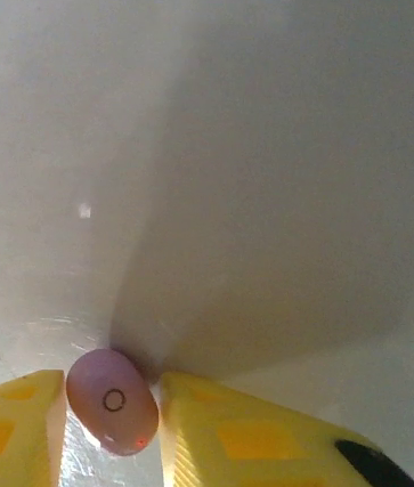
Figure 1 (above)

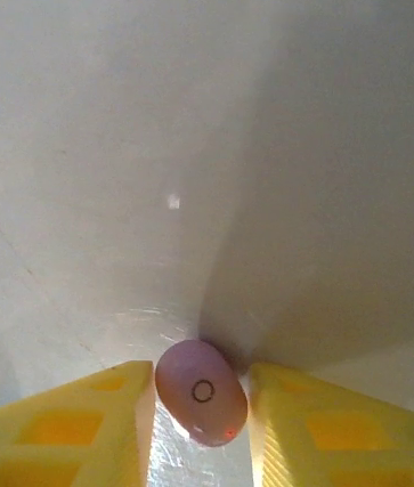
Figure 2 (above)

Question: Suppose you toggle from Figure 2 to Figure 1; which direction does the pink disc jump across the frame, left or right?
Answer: left

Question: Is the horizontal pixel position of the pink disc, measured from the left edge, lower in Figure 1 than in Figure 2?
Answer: yes

